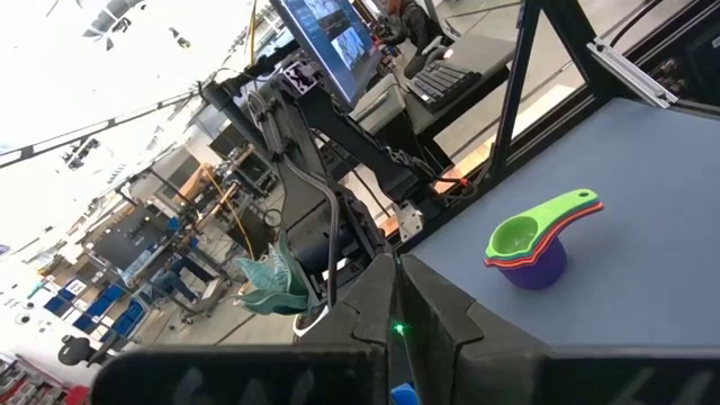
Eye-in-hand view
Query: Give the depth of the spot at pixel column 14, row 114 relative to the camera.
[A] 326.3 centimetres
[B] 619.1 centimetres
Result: A
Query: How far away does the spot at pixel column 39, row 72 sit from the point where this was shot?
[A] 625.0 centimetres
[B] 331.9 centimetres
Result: B
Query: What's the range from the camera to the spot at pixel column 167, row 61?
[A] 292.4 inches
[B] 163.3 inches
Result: B
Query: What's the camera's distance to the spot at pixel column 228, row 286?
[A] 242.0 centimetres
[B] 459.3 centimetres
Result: B
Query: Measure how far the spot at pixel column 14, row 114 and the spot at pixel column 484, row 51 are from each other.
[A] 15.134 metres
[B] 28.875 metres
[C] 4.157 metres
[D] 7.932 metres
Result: C
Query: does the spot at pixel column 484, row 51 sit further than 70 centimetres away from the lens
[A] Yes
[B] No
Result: A
